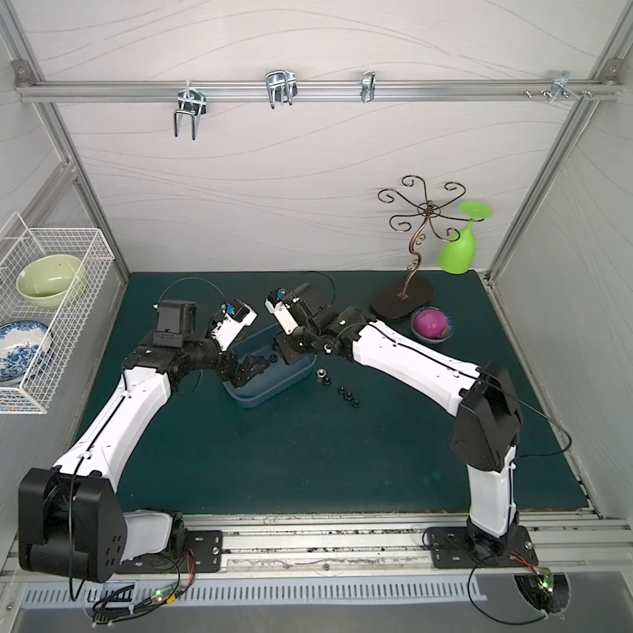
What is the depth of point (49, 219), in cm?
83.6
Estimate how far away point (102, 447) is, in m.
0.452
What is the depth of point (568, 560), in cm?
74.9
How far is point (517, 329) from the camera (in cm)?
116.4
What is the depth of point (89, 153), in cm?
95.3
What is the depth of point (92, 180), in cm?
100.5
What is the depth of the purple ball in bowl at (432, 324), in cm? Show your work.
Edge pixels: (416, 308), (447, 340)
True size ~ 11.8 cm
Apparent size = sqrt((447 - 416)**2 + (340 - 308)**2) = 45 px
Focal length ~ 390 px
Distance = focal length * true size / apparent size = 390 * 11.8 / 45 = 102.3 cm
